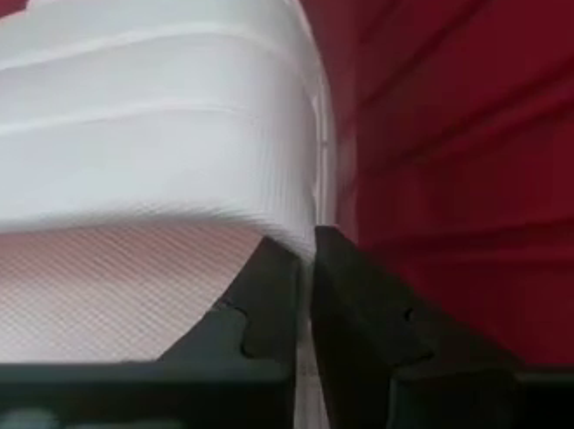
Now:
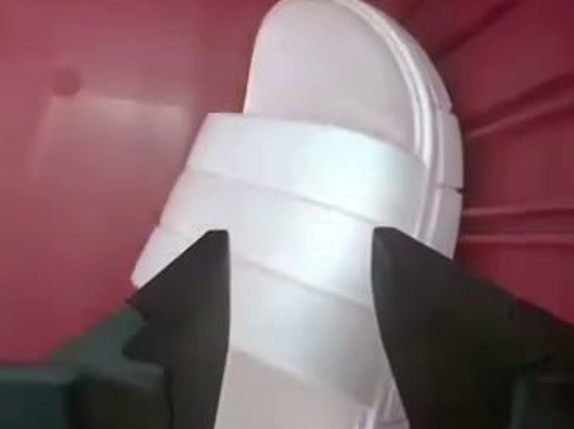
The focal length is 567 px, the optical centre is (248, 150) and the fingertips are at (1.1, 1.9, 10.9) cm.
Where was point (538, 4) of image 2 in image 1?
[506, 3]
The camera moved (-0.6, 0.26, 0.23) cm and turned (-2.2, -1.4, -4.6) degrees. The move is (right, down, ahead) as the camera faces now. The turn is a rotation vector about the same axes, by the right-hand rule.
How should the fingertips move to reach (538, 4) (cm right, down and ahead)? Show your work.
Same point in image 1: (506, 3)
Lens distortion: small
With the camera's turn undone = (506, 3) rotated by (2.2, 1.4, 4.6) degrees = (538, 0)
Parallax in y = 0 - 4 = -4 px, too small to triangulate
Depth ≈ 15.2 cm
Right of the camera = (x - centre x) * depth / focal length = (538 - 248) * 15.2 / 567 = 7.8 cm
Down from the camera = (y - centre y) * depth / focal length = (4 - 150) * 15.2 / 567 = -3.9 cm
From the fingertips = (right, down, depth) - fingertips = (7.8, -3.9, 15.2) - (1.1, 1.9, 10.9) = (6.7, -5.8, 4.3) cm
Would closing now pinch that exact spot? no
